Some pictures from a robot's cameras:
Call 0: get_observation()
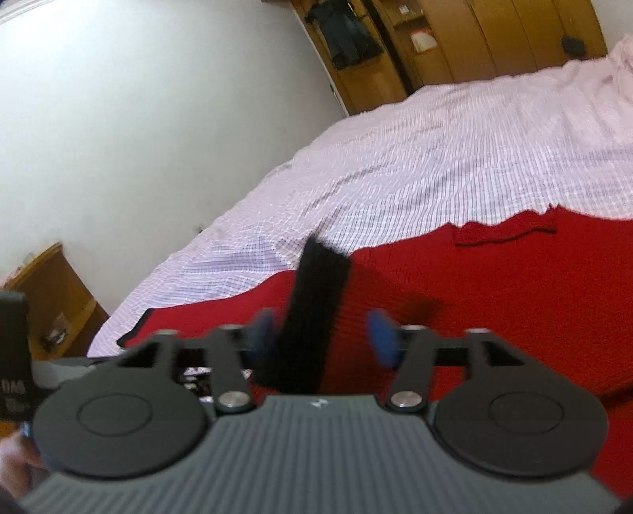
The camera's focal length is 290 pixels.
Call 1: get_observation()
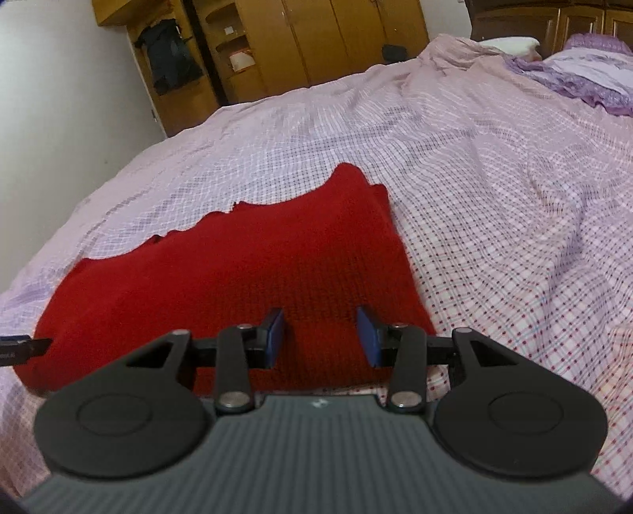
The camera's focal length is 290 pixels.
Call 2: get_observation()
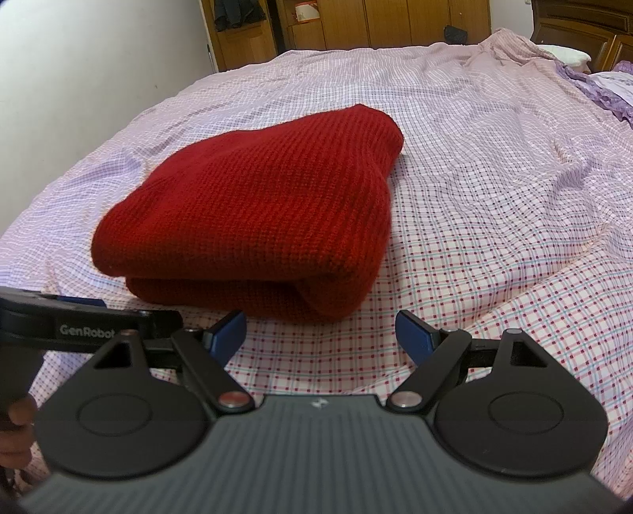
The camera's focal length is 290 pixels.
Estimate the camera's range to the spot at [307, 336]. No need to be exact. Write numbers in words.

seventeen centimetres

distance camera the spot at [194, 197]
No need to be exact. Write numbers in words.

fifteen centimetres

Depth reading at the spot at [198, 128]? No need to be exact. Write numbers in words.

fifty-six centimetres

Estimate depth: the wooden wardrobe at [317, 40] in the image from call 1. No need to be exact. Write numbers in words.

two hundred twenty centimetres

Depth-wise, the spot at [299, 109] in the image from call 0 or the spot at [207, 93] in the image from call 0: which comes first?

the spot at [207, 93] in the image from call 0

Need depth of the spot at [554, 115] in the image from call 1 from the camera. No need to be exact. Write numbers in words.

thirty-two centimetres

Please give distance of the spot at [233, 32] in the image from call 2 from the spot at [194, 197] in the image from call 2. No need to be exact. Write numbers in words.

three hundred seventy-eight centimetres

